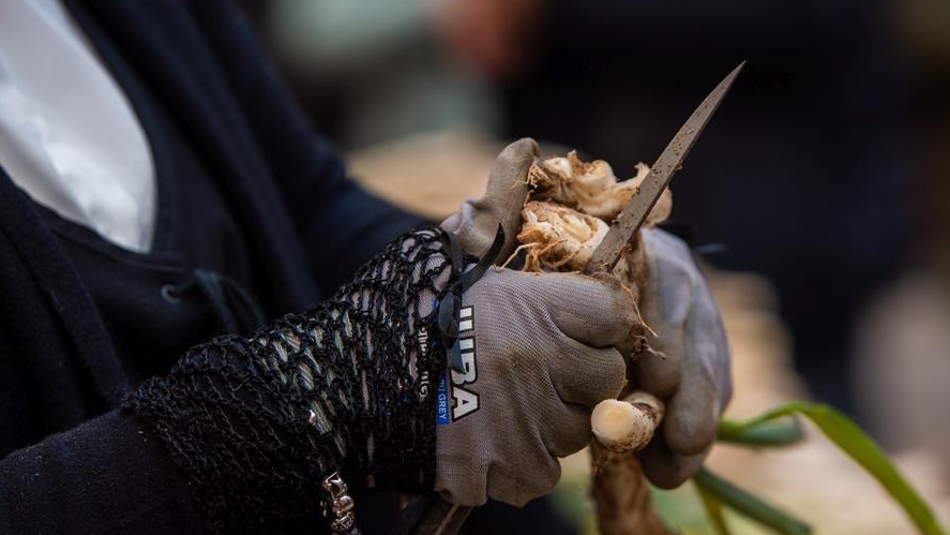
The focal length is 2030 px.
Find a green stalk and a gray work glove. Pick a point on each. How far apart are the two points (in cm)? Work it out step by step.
Green stalk: at (877, 471), depth ≈ 89.2 cm
Gray work glove: at (525, 355), depth ≈ 72.1 cm
Difference in the image plane ≈ 16.0 cm
Depth difference = 89.2 − 72.1 = 17.1 cm
Total distance = √(difference in the image plane² + depth difference²) = √(16.0² + 17.1²) = 23.4 cm
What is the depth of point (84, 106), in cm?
80.5
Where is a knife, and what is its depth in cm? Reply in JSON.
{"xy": [434, 509], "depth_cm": 76.5}
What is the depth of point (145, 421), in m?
0.715
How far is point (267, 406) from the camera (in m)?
0.712
